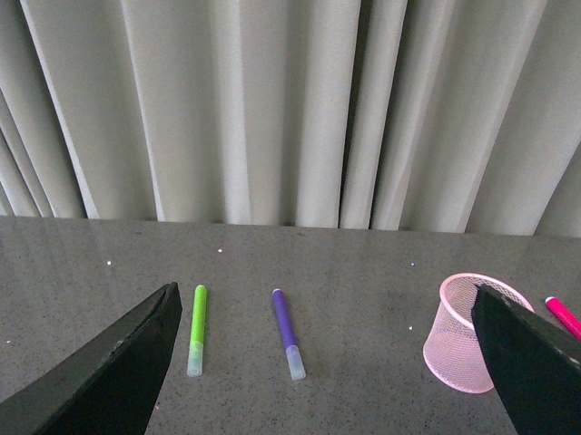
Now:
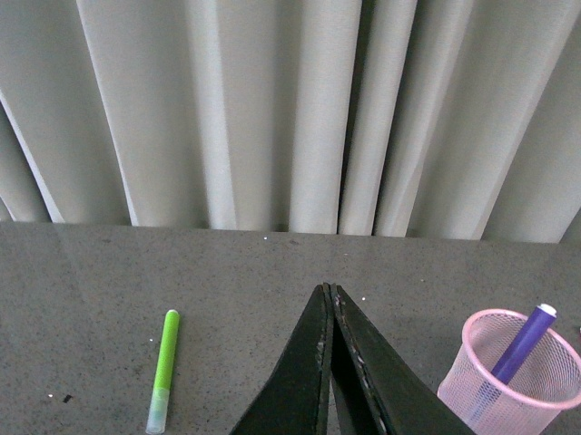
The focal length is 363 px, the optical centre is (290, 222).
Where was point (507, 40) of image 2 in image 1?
[478, 61]
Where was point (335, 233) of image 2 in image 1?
[336, 227]
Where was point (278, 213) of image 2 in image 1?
[286, 211]
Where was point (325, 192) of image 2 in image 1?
[328, 190]
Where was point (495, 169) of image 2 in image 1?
[473, 169]
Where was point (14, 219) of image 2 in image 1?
[56, 216]
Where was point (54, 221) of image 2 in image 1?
[90, 217]
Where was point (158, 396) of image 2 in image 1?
[195, 347]
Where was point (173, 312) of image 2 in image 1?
[201, 286]
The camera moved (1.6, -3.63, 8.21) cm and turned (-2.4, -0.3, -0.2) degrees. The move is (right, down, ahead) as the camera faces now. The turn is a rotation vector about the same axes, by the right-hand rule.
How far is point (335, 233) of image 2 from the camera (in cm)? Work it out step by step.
In image 1: (336, 227)
Lens distortion: small
With the camera's turn undone = (336, 227) rotated by (2.4, 0.3, 0.2) degrees = (338, 212)
Disparity in y = 212 - 233 = -21 px
Pixels from centre = 212 - 222 = -10 px
Depth = (focal length × move down - pixels from centre × move ahead) / disparity = (363 × (-3.63) - (-10) × 8.21) / (-21) = (-1317.69 - (-82.1)) / (-21) = -1235.59 / (-21) = 58.8 cm
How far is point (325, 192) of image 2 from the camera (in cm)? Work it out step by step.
In image 1: (328, 190)
Lens distortion: small
With the camera's turn undone = (328, 190) rotated by (2.4, 0.3, 0.2) degrees = (330, 175)
Disparity in y = 175 - 192 = -17 px
Pixels from centre = 175 - 222 = -47 px
Depth = (focal length × move down - pixels from centre × move ahead) / disparity = (363 × (-3.63) - (-47) × 8.21) / (-17) = (-1317.69 - (-385.87)) / (-17) = -931.82 / (-17) = 54.8 cm
